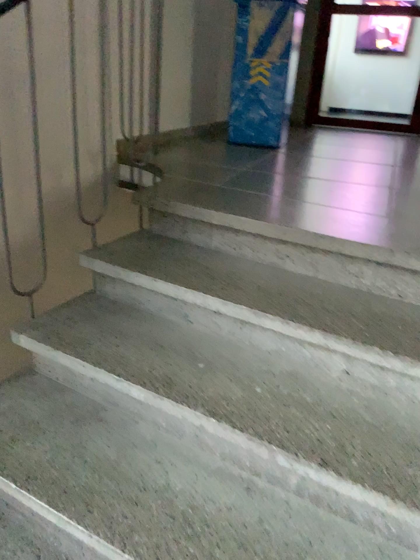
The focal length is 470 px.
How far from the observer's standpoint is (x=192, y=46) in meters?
3.25

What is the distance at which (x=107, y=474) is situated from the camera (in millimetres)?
1184

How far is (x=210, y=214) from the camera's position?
1721 mm

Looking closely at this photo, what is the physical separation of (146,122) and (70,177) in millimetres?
737

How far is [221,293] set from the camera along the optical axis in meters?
1.43

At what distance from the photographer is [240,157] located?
270cm

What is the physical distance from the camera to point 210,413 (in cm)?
119

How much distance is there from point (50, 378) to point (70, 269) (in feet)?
2.99

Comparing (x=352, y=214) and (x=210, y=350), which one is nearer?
(x=210, y=350)

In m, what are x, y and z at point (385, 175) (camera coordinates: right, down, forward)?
(0.93, -0.53, 2.48)

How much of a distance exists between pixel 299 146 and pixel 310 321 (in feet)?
7.75

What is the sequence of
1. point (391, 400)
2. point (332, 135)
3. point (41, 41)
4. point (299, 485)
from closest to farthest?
1. point (299, 485)
2. point (391, 400)
3. point (41, 41)
4. point (332, 135)

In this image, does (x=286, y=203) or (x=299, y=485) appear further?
(x=286, y=203)

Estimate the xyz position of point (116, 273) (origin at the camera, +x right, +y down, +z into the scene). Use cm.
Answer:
(-31, 0, 155)

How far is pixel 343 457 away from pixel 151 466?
49 centimetres

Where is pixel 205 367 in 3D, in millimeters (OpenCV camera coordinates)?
(-10, 271, 1353)

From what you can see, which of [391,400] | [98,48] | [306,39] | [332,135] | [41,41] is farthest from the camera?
[306,39]

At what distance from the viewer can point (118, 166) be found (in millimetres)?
2561

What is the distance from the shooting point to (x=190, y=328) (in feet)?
5.01

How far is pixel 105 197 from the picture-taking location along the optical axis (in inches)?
101

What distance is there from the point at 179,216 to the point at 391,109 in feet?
11.9

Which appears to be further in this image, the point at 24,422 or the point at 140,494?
the point at 24,422

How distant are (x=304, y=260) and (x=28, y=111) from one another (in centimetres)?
125
